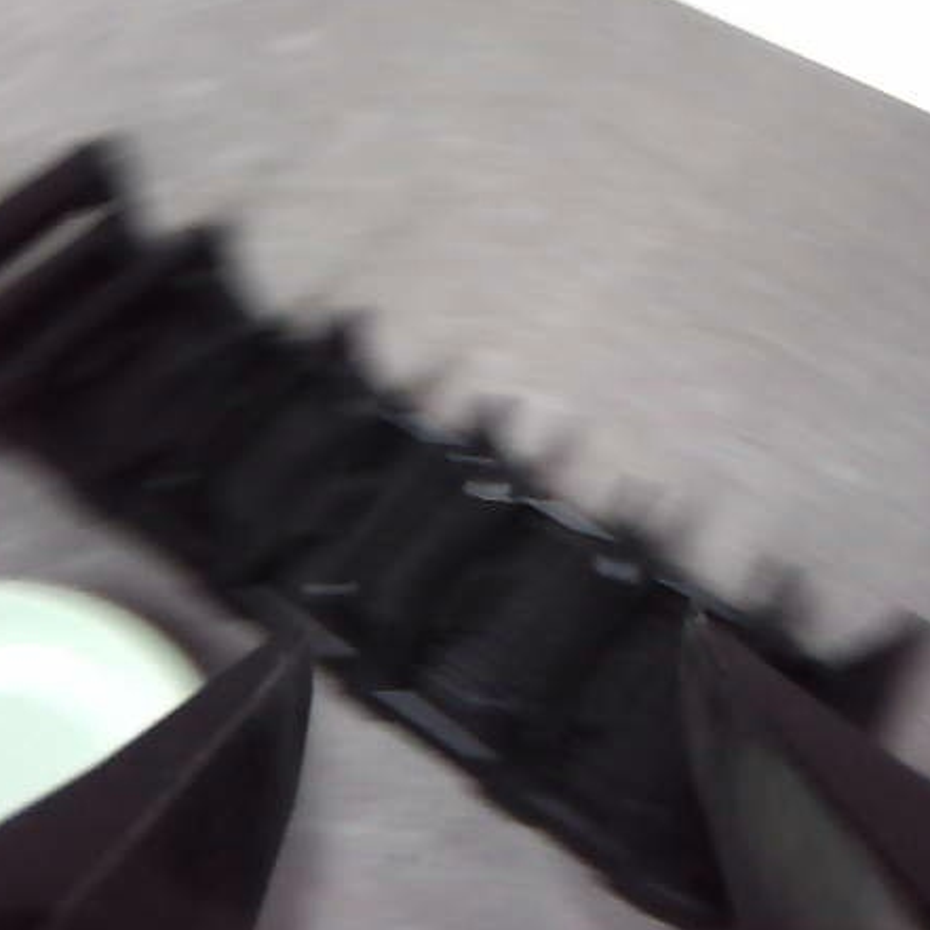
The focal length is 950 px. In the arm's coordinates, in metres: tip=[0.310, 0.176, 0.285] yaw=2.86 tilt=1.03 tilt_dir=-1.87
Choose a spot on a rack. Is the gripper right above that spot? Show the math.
Rack: pixel (334, 536)
Going straight down, the gripper lands: below the image
Gap right in the image ≈ -0.058 m
Gap up in the image ≈ 0.144 m
Image right, in the arm's axes = (cos(yaw), sin(yaw)) = (cos(2.86), sin(2.86)) = (-0.961, 0.278)
Image up, in the arm's axes = (-sin(yaw), cos(yaw)) = (-0.278, -0.961)
Move = gap right × image right + gap up × image up = -0.058 × (-0.961, 0.278) + 0.144 × (-0.278, -0.961) = (0.016, -0.155) m
Goal = tip + move = (0.310, 0.176) + (0.016, -0.155) = (0.326, 0.021) m
Distance to move = √(0.016² + (-0.155)²) = 0.156 m
Lined up (within 0.02 m)? 0.156 ≥ 0.02, so no
